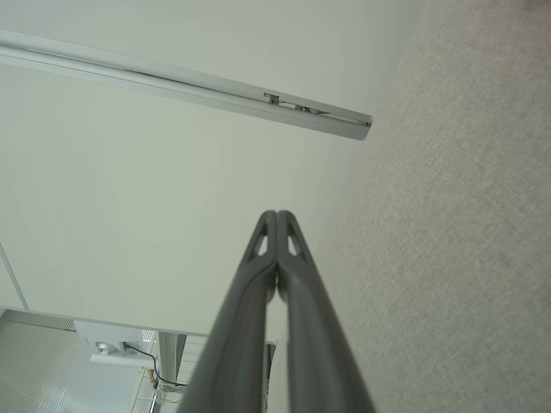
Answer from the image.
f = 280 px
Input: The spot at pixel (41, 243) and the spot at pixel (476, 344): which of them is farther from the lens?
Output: The spot at pixel (41, 243)
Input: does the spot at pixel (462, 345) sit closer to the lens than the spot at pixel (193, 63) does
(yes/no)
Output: Yes
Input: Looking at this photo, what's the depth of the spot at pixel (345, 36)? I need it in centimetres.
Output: 56.3 cm
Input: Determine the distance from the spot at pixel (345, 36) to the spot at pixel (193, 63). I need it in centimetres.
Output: 32.7 cm
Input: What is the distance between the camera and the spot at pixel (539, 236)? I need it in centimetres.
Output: 13.4 cm
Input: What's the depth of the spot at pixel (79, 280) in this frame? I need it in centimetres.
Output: 101.5 cm
